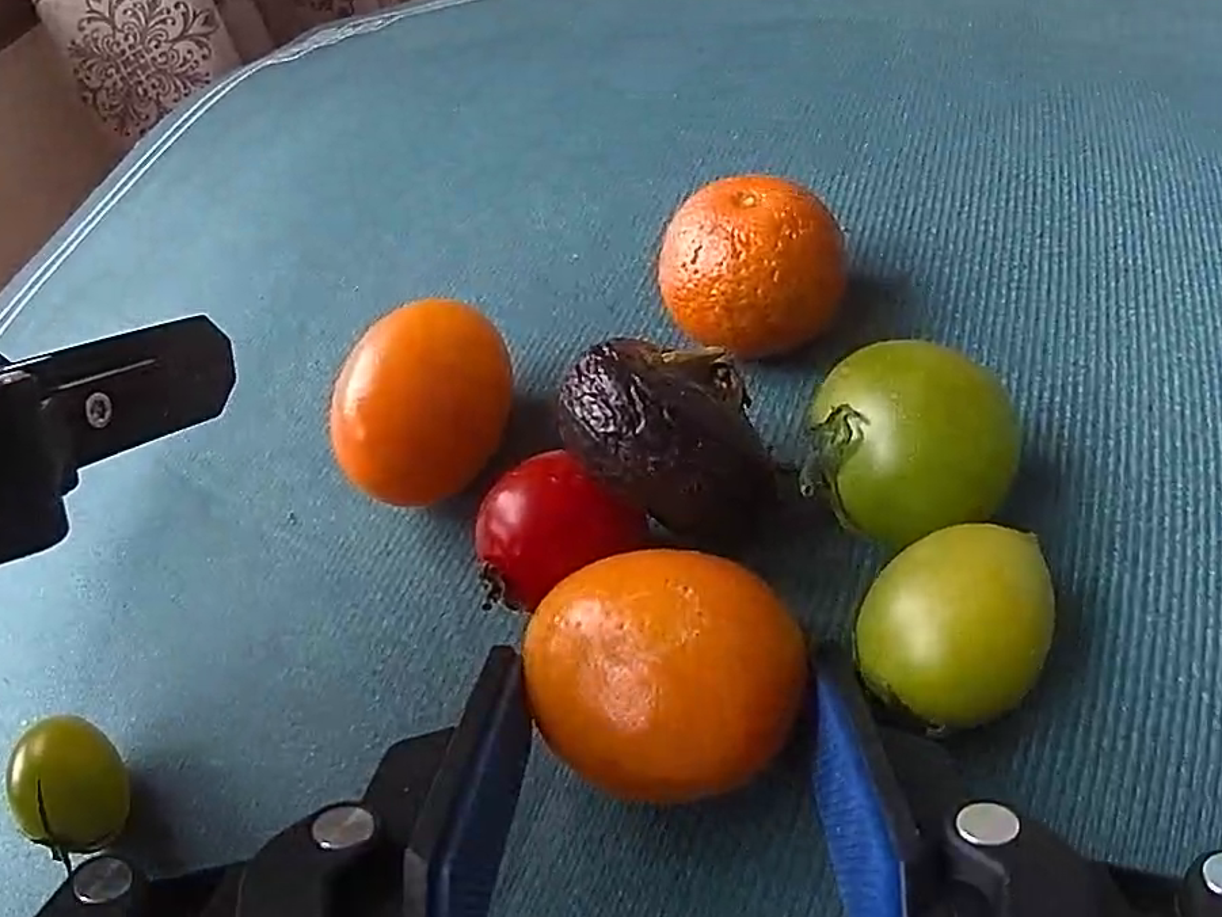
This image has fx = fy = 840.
<question>Ignore everything else; how wide is the dark wrinkled fruit at (654, 425)? Round it.</question>
<answer>roughly 0.04 metres</answer>
<question>How far off is the red tomato at (548, 517) from the orange-coloured fruit at (661, 664)? Round it.</question>
<answer>roughly 0.04 metres</answer>
<question>Could you tell me whether the orange-coloured fruit at (661, 664) would fit into a gap 0.016 metres wide?</question>
<answer>no</answer>
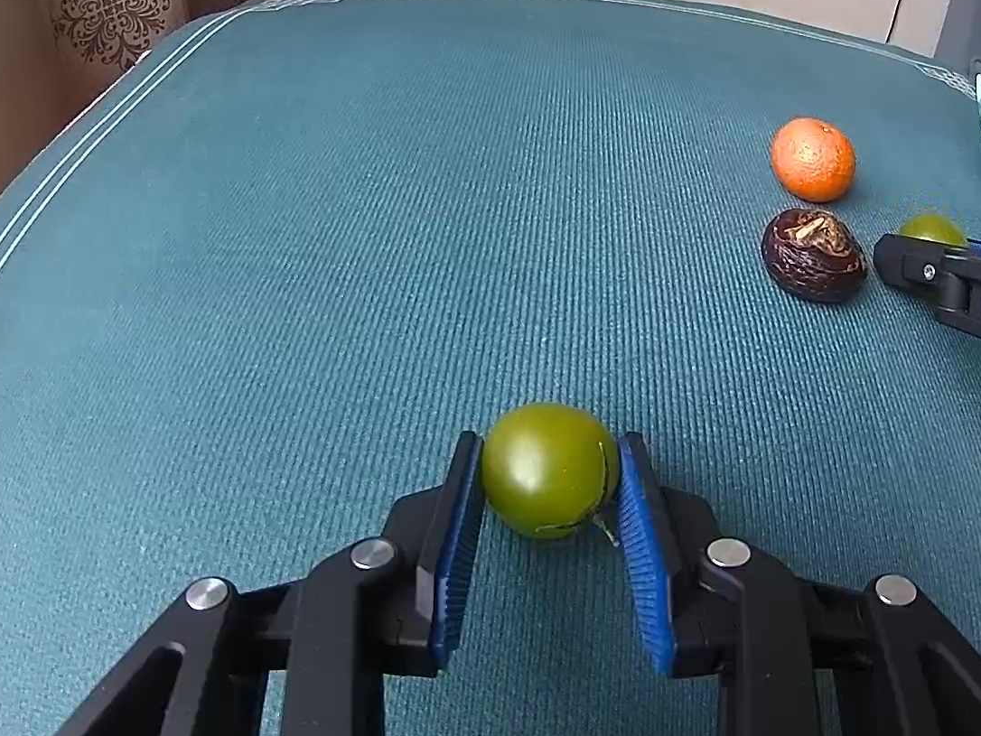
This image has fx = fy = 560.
<question>Ignore everything else; how wide is the green tomato at (549, 459)? Round it.</question>
<answer>roughly 0.03 metres</answer>
<question>How far off is the dark brown fruit at (815, 259) from the green tomato at (549, 459)? Round it.</question>
<answer>roughly 0.12 metres</answer>
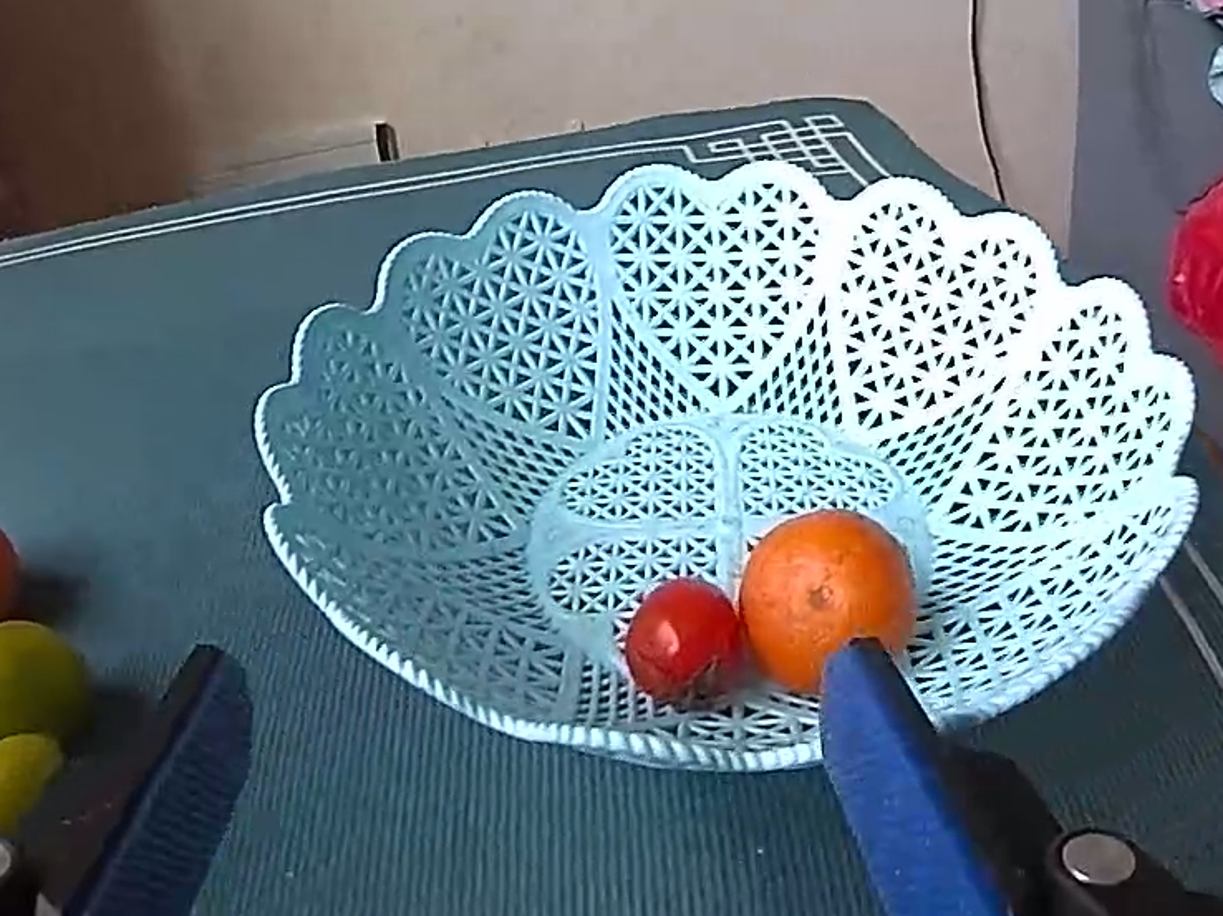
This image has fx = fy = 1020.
<question>How far off is the red tomato at (678, 648) from the light blue basket at (567, 409)? Round it.</question>
<answer>roughly 0.11 metres</answer>
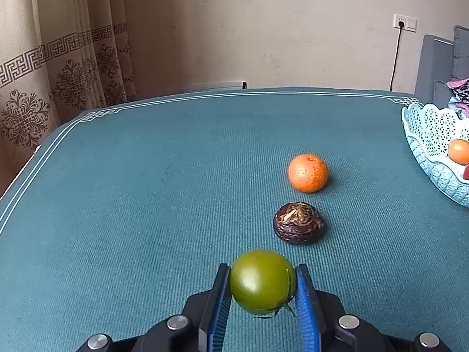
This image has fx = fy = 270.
<question>How far off is the red tomato at (467, 169) from the dark brown fruit at (298, 223)? Round it.</question>
<answer>roughly 0.25 metres</answer>
